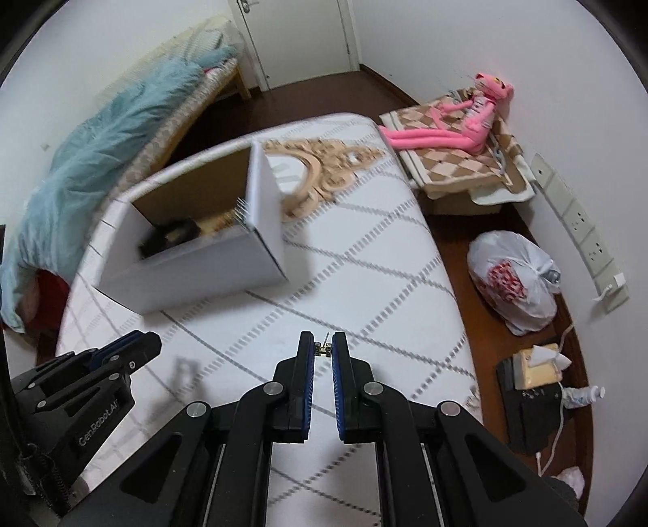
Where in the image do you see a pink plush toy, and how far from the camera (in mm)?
(457,118), 625 mm

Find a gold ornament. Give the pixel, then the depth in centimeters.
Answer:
(324, 166), 27.2 centimeters

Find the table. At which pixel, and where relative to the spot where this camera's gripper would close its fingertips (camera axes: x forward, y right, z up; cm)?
(364, 264), offset (6.7, 3.2, 4.5)

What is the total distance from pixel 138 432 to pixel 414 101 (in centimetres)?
160.6

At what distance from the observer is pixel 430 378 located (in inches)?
5.67

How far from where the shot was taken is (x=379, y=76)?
1394mm

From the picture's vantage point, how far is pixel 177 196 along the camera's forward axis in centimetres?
23.3

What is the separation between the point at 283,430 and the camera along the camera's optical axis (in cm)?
6.1

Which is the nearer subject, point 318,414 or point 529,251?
point 318,414

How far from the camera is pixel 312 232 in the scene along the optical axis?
0.732 ft

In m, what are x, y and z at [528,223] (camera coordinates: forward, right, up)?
(0.551, 0.623, 0.155)

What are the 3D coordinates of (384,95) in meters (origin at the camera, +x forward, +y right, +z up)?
(1.314, 0.416, 1.205)

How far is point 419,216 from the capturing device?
0.211m

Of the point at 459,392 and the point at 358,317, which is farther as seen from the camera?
the point at 358,317

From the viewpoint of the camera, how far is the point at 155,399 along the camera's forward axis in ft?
0.550

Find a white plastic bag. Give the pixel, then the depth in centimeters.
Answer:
[514, 279], 40.7 centimeters

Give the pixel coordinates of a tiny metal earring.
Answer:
[324, 348]

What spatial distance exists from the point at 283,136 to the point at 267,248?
0.831ft

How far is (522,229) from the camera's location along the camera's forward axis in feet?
1.954

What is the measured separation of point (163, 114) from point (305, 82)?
165.2cm

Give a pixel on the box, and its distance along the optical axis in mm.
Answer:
(195,270), 170 mm

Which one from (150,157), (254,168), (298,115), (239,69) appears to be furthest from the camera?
(239,69)

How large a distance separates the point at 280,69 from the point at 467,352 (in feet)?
8.006
